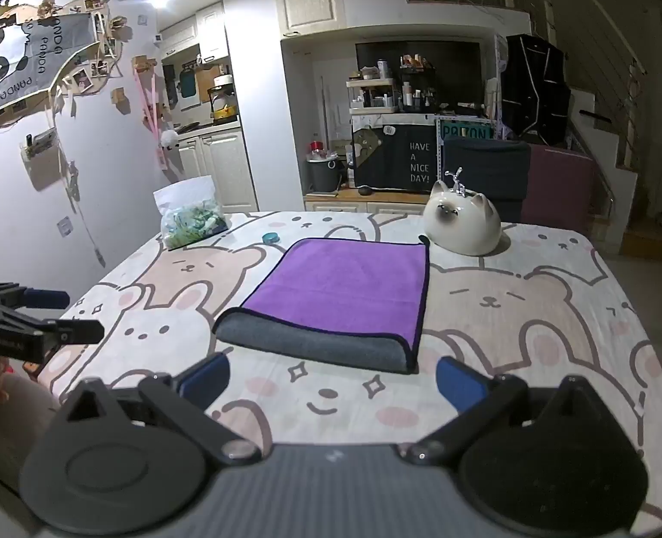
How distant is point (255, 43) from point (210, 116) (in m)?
1.058

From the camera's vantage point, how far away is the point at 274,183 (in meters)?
2.507

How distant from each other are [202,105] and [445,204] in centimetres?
305.4

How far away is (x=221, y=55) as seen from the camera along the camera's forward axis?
2.013 metres

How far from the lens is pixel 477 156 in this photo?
1.162 metres

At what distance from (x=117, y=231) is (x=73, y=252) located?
0.706ft

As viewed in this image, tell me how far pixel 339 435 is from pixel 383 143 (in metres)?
2.171

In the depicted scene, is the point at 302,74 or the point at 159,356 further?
the point at 302,74

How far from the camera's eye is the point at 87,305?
1.975 feet

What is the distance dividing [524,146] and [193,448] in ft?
4.705

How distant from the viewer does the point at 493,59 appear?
155.7 cm

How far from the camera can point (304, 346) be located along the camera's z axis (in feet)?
1.399

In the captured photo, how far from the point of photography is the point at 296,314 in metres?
0.501

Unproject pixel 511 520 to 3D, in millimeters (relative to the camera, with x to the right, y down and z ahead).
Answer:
(29, 39, 32)

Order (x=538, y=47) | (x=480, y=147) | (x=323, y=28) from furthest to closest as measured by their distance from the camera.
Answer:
(x=323, y=28) > (x=538, y=47) > (x=480, y=147)

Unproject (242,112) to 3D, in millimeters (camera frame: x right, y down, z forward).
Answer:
(-685, -1224, 2228)

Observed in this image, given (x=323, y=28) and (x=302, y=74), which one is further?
(x=302, y=74)

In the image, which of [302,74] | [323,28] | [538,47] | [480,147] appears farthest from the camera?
[302,74]

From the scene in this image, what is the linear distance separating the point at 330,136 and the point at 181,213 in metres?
2.119

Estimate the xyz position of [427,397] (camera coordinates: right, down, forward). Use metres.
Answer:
(0.115, 0.152, 0.348)

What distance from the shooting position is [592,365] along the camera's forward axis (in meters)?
0.324

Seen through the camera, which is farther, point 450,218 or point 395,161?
point 395,161

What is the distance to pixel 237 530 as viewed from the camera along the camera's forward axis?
1.37 inches
